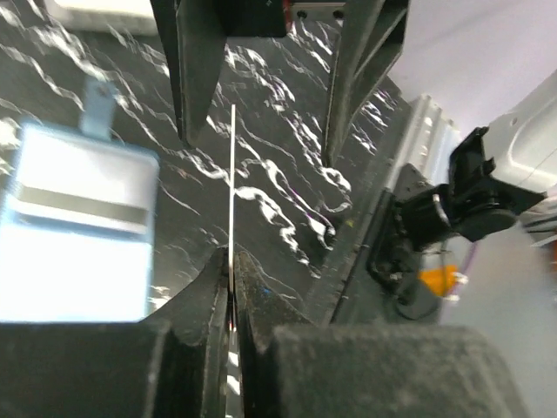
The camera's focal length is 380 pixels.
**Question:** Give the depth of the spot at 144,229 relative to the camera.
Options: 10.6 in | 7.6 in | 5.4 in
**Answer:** 10.6 in

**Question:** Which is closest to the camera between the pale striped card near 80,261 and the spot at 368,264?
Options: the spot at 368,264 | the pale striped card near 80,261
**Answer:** the pale striped card near 80,261

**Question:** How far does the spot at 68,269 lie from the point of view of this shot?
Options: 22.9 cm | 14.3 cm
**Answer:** 22.9 cm

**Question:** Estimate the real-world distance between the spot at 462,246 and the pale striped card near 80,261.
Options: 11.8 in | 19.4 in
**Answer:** 19.4 in

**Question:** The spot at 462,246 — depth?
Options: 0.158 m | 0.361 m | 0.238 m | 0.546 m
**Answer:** 0.546 m

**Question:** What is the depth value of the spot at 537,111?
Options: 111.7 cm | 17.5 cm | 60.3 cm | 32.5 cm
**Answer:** 32.5 cm

